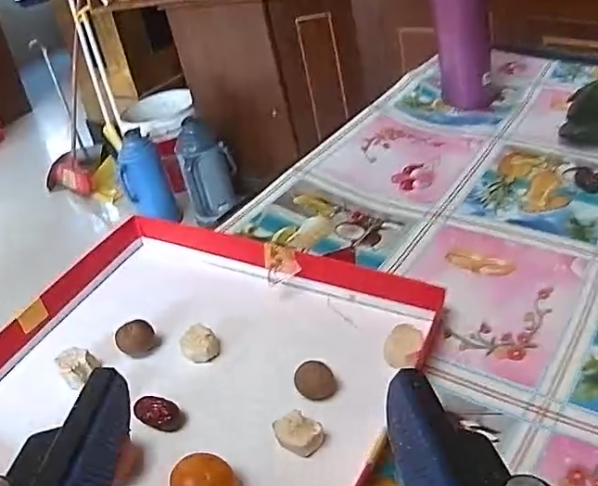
What is the distance between the camera and the spot at (484, 111)?
I'd estimate 60.9 cm.
What is the distance between the camera and the spot at (96, 203)?
I'd estimate 225.6 cm.
What is the distance between the camera and the spot at (132, 374)?
I'd estimate 35.4 cm.
What is the distance between the camera and the spot at (320, 323)?
I'd estimate 37.9 cm.
What is the distance between the camera and the spot at (95, 10)?
I'd estimate 189.9 cm.
What is the distance between the camera and the spot at (555, 390)?
I'd estimate 30.5 cm.
What is the depth value of the spot at (263, 348)?
That's 36.4 cm.
